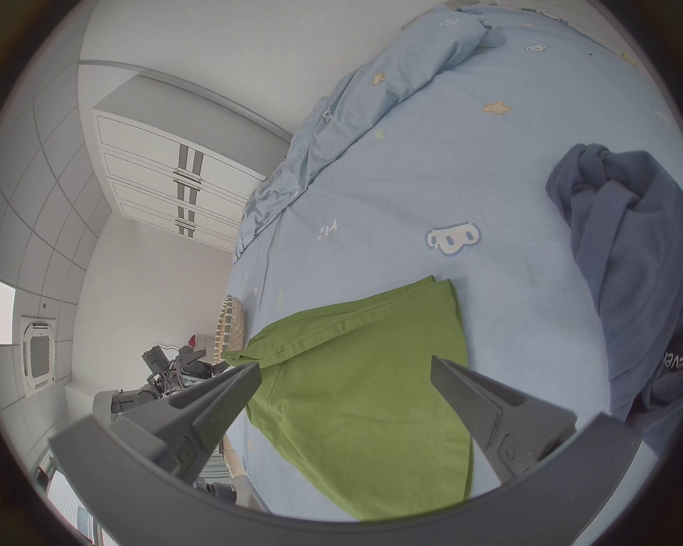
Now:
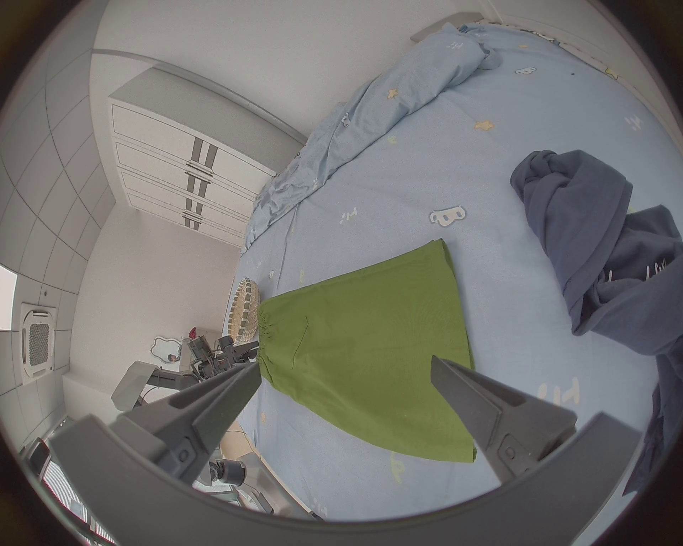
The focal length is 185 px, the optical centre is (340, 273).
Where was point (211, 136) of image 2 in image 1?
[197, 142]
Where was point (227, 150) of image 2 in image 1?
[214, 155]
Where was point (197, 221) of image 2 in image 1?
[191, 228]
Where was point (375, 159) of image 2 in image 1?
[360, 158]
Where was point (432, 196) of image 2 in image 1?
[431, 207]
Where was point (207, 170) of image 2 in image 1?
[195, 177]
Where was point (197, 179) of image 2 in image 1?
[187, 187]
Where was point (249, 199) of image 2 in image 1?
[240, 205]
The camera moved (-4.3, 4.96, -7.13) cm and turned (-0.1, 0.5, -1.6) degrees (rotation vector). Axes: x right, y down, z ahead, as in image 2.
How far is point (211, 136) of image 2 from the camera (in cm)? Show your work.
In image 1: (197, 142)
Lens distortion: too large to triangulate
Estimated depth ≈ 87.9 cm
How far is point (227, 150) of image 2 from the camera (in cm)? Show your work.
In image 1: (214, 155)
Lens distortion: too large to triangulate
Estimated depth ≈ 98.8 cm
